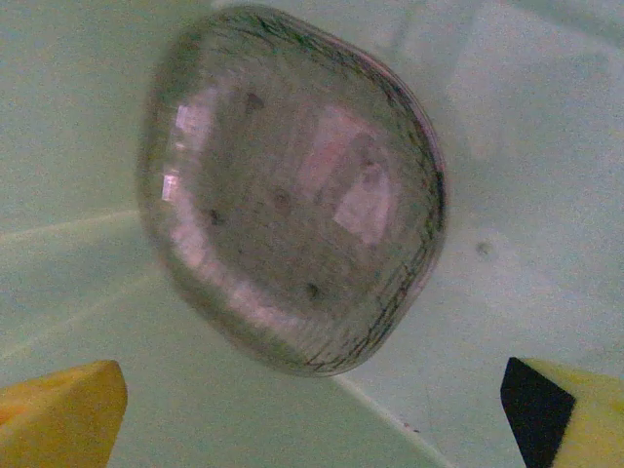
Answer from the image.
1. Distance of the dropped plate seen at column 293, row 195 from the lens?
Estimated at 7.0 in.
2. At what distance from the camera does the point at column 200, row 444 appear?
That's 6.1 in.
3. Find the distance between the point at column 182, row 80 and the camera.
6.8 in, roughly.
4. Which of the point at column 151, row 59 and the point at column 413, row 167 is at the front, depth-wise?
the point at column 413, row 167
5. How far off is the dropped plate seen at column 293, row 195 from the point at column 354, row 252?
About 1.5 in, straight-line.
6. If I'm looking through this camera, how far away is the point at column 26, row 356?
The camera is 6.2 in from the point at column 26, row 356.
